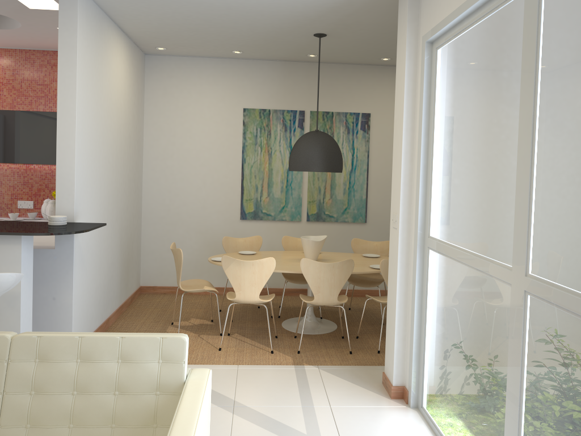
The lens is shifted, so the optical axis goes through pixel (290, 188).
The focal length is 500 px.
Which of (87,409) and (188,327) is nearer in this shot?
(87,409)

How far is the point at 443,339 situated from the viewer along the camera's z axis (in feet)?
10.6

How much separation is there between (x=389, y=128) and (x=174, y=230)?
324cm

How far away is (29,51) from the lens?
6.56m

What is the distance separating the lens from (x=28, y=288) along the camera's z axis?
3.74 metres

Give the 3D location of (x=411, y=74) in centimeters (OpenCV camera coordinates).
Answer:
(90, -85, 374)

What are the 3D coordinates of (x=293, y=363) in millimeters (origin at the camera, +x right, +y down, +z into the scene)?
(23, 1557, 4479)

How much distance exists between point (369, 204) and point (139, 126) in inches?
127

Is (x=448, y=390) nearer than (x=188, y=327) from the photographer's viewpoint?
Yes

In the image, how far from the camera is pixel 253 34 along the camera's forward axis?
5.56m

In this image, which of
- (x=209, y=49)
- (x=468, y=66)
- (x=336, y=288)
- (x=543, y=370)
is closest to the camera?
(x=543, y=370)

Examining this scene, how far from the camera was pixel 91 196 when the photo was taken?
4.67 meters

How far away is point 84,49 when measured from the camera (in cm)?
437

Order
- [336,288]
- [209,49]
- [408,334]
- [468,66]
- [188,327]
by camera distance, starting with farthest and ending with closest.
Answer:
[209,49], [188,327], [336,288], [408,334], [468,66]

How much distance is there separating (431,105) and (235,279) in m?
2.37

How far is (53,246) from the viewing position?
4.41 meters

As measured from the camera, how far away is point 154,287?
676cm

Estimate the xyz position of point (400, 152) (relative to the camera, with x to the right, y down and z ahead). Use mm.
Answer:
(832, -270, 3787)

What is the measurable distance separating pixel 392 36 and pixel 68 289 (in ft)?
13.3

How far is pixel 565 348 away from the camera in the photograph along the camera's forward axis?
1977 millimetres

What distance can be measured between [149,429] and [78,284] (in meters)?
2.52

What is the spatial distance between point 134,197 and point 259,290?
2.44m

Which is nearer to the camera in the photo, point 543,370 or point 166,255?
point 543,370
